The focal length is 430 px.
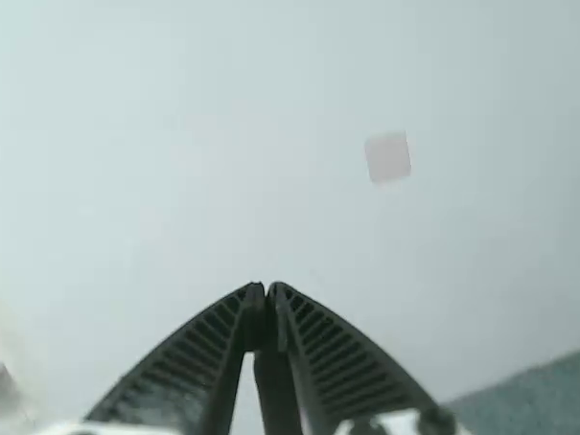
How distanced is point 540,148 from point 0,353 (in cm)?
71.7

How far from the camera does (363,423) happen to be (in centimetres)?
7.6

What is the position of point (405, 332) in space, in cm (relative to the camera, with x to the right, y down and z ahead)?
(16.1, 16.2, 61.6)

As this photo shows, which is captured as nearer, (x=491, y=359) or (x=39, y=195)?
(x=39, y=195)

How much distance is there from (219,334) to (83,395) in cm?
52.5

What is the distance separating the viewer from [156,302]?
52.1 centimetres

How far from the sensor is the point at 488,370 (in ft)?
2.174

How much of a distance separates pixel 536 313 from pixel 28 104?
721 millimetres

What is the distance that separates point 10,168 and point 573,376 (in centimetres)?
73.2

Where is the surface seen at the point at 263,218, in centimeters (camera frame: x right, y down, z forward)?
(-3.2, 0.2, 52.4)

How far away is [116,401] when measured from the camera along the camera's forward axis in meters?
0.082

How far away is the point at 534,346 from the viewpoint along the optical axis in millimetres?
677

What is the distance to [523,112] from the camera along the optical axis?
0.569m

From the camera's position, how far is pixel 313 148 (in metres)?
0.515

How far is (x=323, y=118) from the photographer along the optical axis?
1.669ft

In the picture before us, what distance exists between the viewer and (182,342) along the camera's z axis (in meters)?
0.101

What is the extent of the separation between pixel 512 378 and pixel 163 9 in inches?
24.91

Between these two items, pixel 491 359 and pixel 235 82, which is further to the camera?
pixel 491 359

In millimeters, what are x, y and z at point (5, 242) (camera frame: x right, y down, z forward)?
(-306, 27, 467)

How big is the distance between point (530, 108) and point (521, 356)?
1.222 ft
